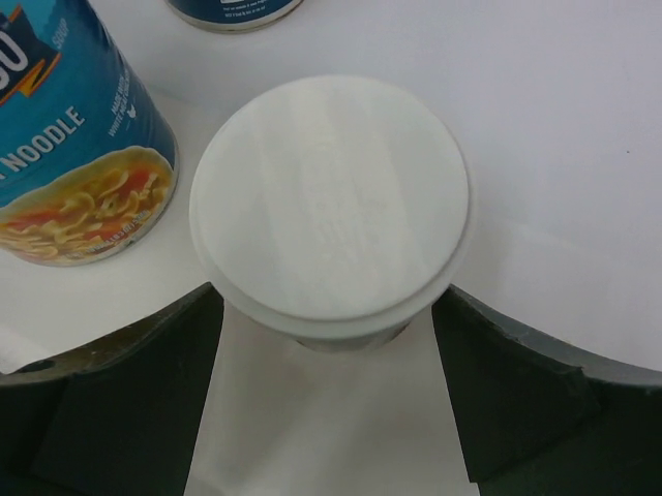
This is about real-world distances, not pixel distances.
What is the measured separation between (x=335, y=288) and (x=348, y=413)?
0.08 m

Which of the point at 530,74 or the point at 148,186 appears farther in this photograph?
the point at 530,74

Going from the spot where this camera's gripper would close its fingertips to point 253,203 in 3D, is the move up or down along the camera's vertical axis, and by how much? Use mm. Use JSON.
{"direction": "up", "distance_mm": 27}

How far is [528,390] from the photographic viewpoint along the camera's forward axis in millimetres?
78

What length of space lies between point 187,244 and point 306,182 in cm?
9.3

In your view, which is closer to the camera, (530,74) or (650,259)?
(650,259)

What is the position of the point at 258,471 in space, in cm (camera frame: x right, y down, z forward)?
(-2.4, 7.4, 13.4)

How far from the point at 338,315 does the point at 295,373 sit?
0.242ft

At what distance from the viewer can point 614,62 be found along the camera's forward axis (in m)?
0.18

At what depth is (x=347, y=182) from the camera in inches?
3.51

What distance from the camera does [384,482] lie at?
0.431ft

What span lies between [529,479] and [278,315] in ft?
0.20

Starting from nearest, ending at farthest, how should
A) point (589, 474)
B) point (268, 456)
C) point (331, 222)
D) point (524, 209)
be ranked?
1. point (589, 474)
2. point (331, 222)
3. point (268, 456)
4. point (524, 209)

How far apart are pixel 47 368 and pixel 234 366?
0.08m

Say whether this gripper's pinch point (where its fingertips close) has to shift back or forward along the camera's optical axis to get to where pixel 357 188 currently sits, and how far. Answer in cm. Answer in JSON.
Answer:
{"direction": "back", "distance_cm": 6.1}

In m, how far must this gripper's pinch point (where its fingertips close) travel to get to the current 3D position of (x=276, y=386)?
0.04

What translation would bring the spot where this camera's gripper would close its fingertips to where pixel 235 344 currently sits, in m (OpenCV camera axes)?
(-0.034, 0.019, 0.000)

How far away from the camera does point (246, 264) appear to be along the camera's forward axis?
0.09 m

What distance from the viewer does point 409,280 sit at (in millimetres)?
81

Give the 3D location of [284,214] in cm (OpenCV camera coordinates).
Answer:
(-1.0, -0.8, 8.8)

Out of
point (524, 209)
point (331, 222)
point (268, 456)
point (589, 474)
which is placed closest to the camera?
point (589, 474)

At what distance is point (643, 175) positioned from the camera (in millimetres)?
161

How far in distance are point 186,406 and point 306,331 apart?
53mm

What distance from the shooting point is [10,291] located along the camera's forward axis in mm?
159

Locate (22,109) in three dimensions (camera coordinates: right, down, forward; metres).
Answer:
(-0.075, -0.034, 0.097)

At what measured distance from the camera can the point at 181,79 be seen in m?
0.19

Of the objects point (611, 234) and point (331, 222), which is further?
point (611, 234)
